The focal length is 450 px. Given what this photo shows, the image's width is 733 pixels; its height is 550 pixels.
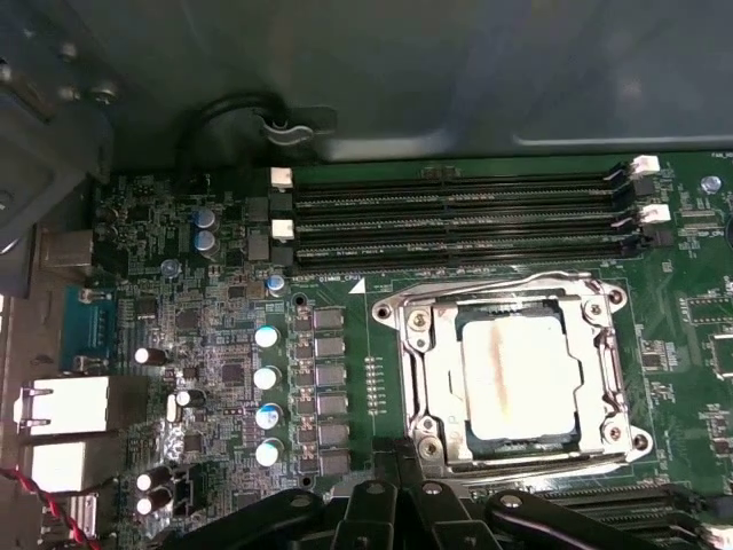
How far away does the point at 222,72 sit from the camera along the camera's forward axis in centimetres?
13.5

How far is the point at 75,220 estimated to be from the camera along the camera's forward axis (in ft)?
0.540

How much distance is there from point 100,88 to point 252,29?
50 mm

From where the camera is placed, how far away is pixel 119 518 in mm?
156

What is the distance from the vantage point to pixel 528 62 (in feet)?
0.453

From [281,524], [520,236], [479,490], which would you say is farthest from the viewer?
[520,236]

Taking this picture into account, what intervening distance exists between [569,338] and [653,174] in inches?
3.41

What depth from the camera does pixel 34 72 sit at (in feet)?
0.360

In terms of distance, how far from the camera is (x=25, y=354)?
0.141 m

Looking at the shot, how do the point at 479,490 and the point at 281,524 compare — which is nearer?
the point at 281,524

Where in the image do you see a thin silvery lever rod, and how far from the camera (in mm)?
(505, 283), 177 mm

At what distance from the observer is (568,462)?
6.51 inches

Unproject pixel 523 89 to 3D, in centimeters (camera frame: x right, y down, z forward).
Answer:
(5.3, -6.4, 15.2)

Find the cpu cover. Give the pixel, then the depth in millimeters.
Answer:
[427,378], 167 millimeters

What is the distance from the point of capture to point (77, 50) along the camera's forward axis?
0.385ft

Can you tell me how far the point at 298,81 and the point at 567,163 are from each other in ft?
0.389

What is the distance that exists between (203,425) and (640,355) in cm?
17.1

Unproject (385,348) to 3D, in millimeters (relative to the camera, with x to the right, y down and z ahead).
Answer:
(7, 26, 173)

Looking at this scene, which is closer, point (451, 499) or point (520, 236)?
point (451, 499)
